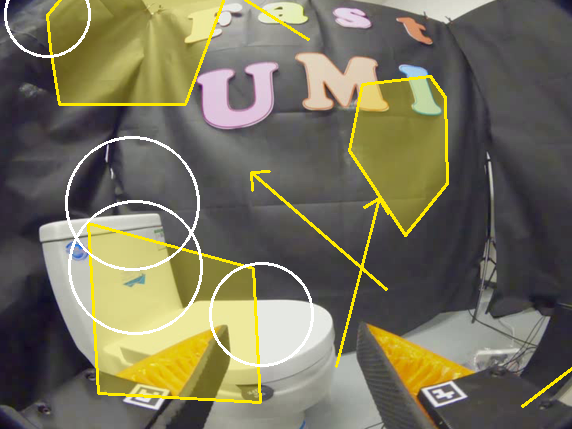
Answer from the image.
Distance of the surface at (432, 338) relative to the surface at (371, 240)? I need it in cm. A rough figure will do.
57
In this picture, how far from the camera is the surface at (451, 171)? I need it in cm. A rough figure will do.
89
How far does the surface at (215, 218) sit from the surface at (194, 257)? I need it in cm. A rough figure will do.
18
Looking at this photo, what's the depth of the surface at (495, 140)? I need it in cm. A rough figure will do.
89
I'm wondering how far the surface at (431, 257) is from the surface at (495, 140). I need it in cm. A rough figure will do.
73
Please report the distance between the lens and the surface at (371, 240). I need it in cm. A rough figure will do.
89
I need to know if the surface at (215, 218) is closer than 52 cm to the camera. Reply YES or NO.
NO
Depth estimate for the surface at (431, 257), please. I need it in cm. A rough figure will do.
91
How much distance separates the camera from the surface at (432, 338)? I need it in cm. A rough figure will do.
85
